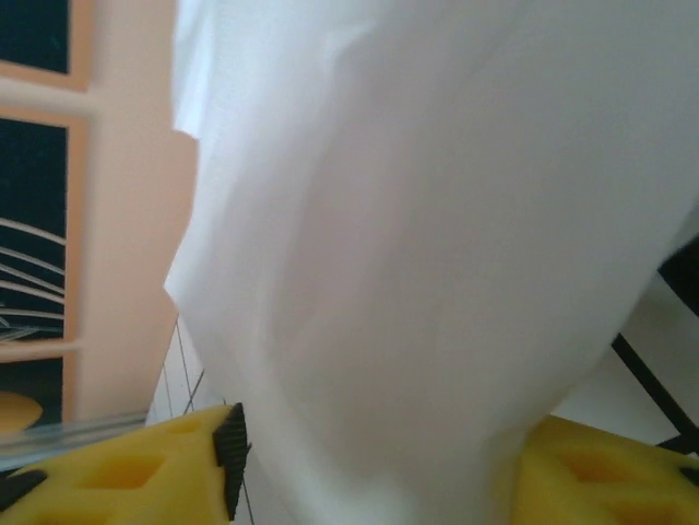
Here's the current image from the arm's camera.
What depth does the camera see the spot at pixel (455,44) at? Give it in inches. The spot at pixel (455,44) sits 4.3 in from the camera.
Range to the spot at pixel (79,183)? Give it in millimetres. The range from the camera to the spot at pixel (79,183) is 366 mm.
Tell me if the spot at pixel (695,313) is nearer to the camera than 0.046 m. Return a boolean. false
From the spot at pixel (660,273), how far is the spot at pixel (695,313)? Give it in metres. The direct distance between the spot at pixel (660,273) and the spot at pixel (695,313) works out to 0.011 m.
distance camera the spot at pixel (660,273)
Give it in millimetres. The camera sees the spot at pixel (660,273) at a depth of 102 mm.
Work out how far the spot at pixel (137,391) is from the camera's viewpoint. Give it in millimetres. Looking through the camera, the spot at pixel (137,391) is about 682 mm away.
